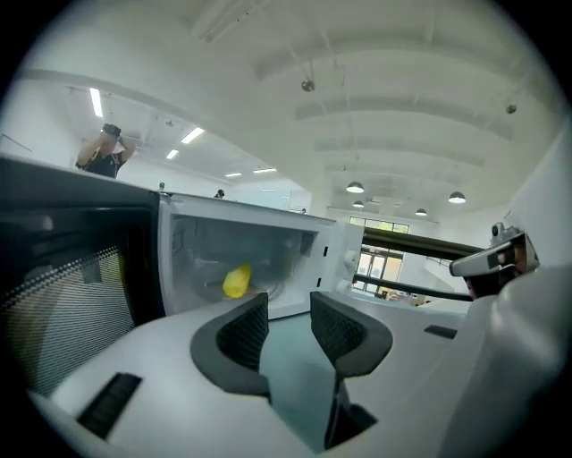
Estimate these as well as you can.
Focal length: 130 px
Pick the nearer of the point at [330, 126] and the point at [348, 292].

point at [348, 292]

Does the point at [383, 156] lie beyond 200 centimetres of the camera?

Yes.

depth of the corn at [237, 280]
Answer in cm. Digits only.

27

